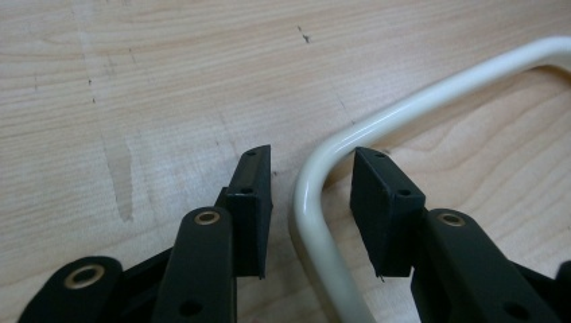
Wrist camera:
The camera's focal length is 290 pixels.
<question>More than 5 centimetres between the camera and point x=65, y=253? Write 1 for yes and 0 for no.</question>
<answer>1</answer>
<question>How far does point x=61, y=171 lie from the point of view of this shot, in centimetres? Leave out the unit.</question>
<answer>11.0</answer>
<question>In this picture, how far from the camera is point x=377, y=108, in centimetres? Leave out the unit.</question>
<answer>12.8</answer>
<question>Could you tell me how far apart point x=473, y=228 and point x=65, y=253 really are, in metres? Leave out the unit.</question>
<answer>0.123</answer>
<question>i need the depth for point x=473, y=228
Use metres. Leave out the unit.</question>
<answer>0.063</answer>
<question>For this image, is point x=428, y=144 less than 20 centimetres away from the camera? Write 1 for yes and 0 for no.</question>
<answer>1</answer>
